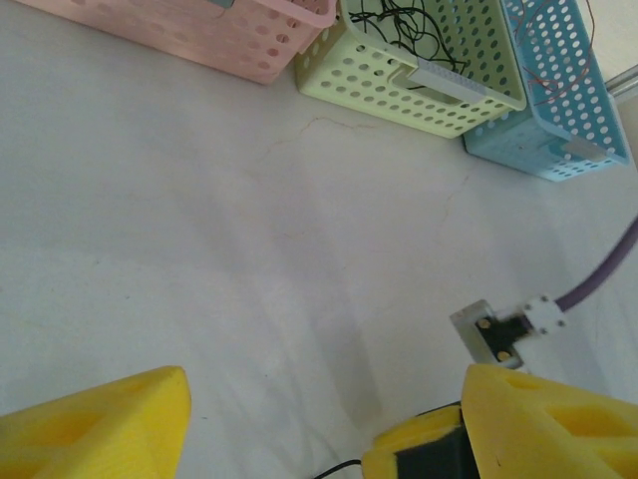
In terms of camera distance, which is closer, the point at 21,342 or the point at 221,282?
the point at 21,342

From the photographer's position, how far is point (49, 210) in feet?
0.679

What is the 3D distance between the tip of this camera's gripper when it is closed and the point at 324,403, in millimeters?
180

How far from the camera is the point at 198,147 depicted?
0.263 metres

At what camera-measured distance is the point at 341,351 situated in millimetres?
276

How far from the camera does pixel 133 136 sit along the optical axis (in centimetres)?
24.2

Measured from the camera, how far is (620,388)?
0.461m

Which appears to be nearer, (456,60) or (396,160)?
(396,160)

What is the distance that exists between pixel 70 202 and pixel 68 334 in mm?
71

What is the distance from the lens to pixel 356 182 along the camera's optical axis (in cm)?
33.1

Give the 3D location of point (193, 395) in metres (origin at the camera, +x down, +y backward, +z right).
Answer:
(0.087, -0.218, -0.070)

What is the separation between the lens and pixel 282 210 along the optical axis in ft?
0.932

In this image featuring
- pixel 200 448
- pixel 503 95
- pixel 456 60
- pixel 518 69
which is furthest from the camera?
pixel 456 60

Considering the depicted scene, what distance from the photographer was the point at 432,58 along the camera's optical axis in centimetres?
44.0

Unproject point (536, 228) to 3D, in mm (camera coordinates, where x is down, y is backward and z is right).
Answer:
(-13, -466, 260)

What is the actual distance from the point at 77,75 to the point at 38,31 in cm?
3.1

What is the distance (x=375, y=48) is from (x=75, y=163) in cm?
20.1

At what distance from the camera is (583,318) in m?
0.464

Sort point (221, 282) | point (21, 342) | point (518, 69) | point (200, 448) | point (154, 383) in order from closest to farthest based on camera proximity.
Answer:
point (154, 383) → point (21, 342) → point (200, 448) → point (221, 282) → point (518, 69)

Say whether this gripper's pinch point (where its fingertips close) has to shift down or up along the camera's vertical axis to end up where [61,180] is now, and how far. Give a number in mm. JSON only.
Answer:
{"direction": "up", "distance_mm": 67}

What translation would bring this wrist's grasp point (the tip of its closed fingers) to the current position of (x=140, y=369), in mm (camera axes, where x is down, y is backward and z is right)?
(35, -114, -97)

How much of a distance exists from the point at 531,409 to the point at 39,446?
8.2 centimetres

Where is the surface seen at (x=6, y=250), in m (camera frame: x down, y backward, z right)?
(0.006, -0.192, -0.155)

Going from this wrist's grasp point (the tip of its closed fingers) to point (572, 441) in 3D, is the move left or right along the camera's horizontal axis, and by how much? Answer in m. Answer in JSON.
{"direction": "right", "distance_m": 0.037}

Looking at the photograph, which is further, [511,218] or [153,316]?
[511,218]

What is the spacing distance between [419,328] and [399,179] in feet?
0.443

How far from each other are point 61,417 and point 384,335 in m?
0.252
